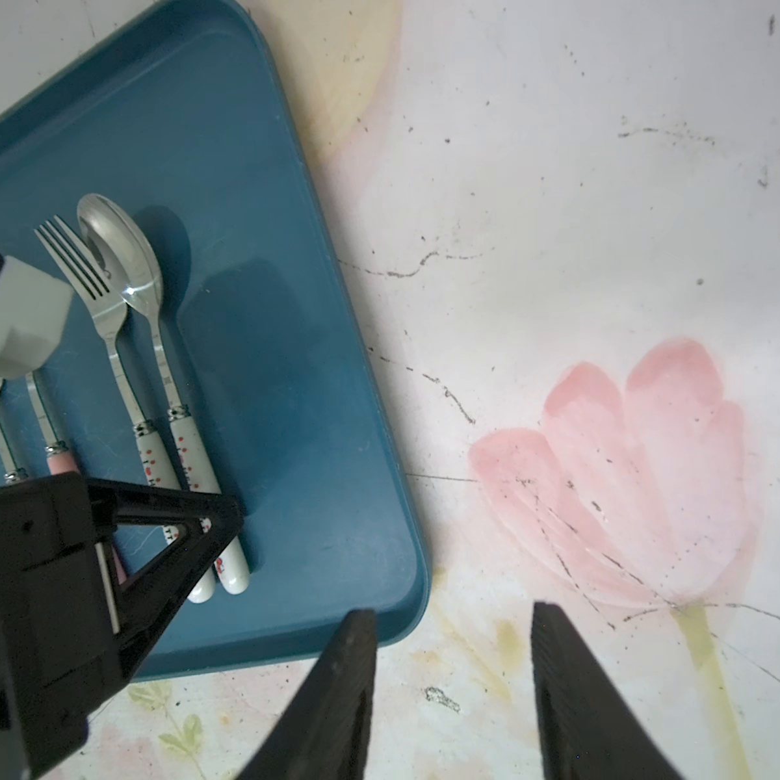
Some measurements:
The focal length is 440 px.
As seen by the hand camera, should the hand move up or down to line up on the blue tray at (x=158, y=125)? Up
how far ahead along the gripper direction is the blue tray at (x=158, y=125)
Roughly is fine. 0.16 meters
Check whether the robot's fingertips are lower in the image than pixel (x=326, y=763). No
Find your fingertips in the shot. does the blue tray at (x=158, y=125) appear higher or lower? Higher
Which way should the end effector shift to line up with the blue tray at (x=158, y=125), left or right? Left
